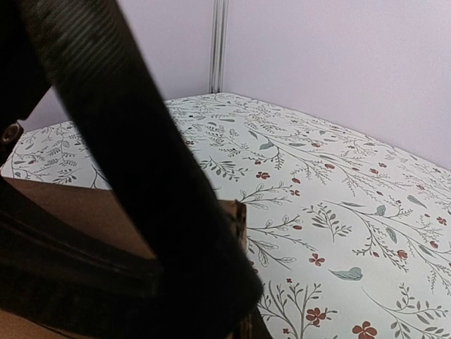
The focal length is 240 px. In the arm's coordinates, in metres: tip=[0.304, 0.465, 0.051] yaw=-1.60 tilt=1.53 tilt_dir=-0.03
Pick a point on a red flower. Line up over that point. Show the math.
Red flower: at (315, 259)
Where the gripper would land: (224, 333)
Offset right in the image ~ 0.068 m
Offset up in the image ~ 0.058 m
Image right, in the arm's axes = (cos(yaw), sin(yaw)) = (cos(-1.60), sin(-1.60)) = (-0.029, -1.000)
Image up, in the arm's axes = (-sin(yaw), cos(yaw)) = (1.000, -0.029)
Move = offset right * image right + offset up * image up = 0.068 * (-0.029, -1.000) + 0.058 * (1.000, -0.029) = (0.056, -0.070) m
Goal = tip + move = (0.304, 0.465) + (0.056, -0.070) = (0.360, 0.395) m
Distance to move = sqrt(0.056**2 + (-0.070)**2) = 0.090 m
Already lined up (within 0.02 m)? 0.090 >= 0.02, so no
